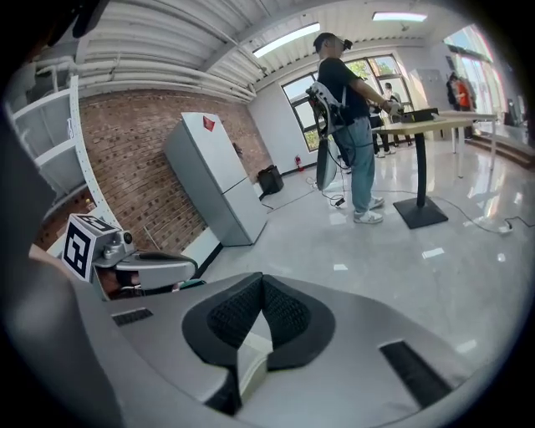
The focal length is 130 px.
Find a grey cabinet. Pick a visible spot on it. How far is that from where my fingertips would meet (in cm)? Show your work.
Where the fingertips would meet: pixel (257, 271), depth ~ 10.7 cm
Grey cabinet: pixel (213, 179), depth ~ 107.1 cm
Forward = object depth - fingertip depth = 107.1 - 10.7 = 96.4 cm
Right of the fingertips ~ -45.6 cm
Down from the fingertips ~ -35.4 cm
Distance = sqrt(forward**2 + right**2 + down**2) = sqrt(96.4**2 + (-45.6)**2 + (-35.4)**2) = 112.4 cm
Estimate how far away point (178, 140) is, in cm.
96.3
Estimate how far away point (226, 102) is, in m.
2.27
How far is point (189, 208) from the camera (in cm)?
138.7
